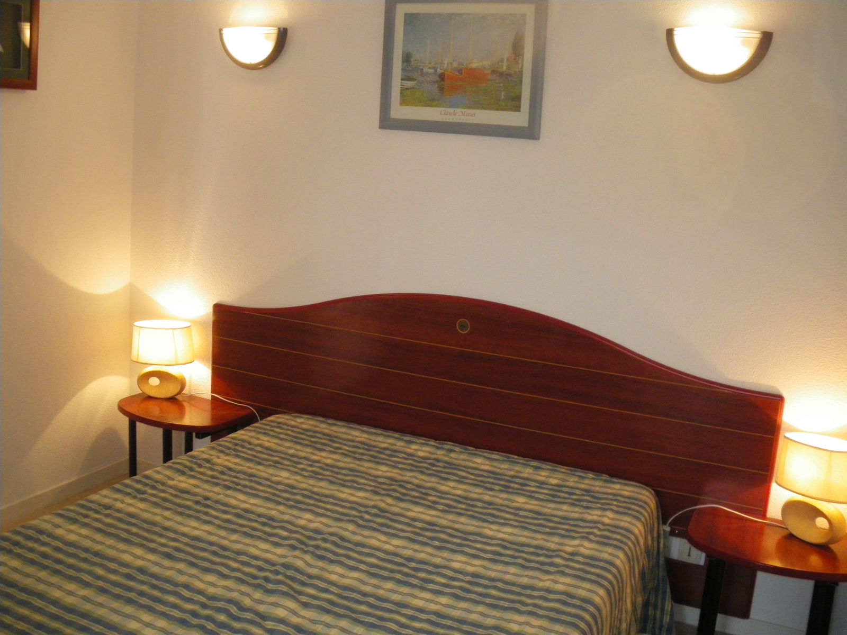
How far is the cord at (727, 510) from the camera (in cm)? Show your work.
Endpoints: (663, 527), (784, 525)
Actual size ≈ 38.2 cm
Apparent size = sqrt((784 - 663)^2 + (527 - 525)^2) = 121 px
Focal length ≈ 880 px
Depth = focal length * actual size / apparent size = 880 * 38.2 / 121 = 277.8 cm
